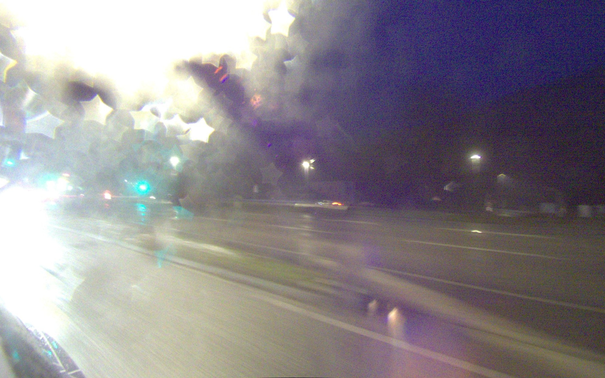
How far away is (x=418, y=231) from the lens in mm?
11014

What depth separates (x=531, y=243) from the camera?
329 inches

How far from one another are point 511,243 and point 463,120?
1650 centimetres

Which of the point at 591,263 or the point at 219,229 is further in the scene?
the point at 219,229

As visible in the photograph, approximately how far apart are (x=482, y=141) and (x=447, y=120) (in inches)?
94.4

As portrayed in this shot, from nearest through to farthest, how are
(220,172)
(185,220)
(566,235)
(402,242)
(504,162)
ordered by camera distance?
(402,242), (566,235), (185,220), (504,162), (220,172)

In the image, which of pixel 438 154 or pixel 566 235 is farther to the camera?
pixel 438 154

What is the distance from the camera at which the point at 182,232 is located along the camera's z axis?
1123cm

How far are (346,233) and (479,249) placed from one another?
4144mm

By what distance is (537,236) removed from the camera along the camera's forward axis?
31.4 feet

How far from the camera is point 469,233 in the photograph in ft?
33.9

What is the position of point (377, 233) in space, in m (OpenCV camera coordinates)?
(2.63, 1.47, 10.32)

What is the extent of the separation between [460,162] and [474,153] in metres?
2.45

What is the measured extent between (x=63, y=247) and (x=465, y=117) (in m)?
23.5

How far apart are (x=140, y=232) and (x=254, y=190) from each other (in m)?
65.4

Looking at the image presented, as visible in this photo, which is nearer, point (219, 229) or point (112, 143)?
point (112, 143)

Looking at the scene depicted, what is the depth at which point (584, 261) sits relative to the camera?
622 centimetres

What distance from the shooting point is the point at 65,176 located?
1989 inches

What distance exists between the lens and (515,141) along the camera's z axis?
18476 mm

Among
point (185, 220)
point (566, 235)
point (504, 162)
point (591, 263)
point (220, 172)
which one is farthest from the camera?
point (220, 172)

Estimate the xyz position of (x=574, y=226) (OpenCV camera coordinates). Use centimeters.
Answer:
(1018, 138, 1156)

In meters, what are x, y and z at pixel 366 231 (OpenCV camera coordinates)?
(2.44, 1.53, 11.19)

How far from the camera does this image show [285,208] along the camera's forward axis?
25359mm
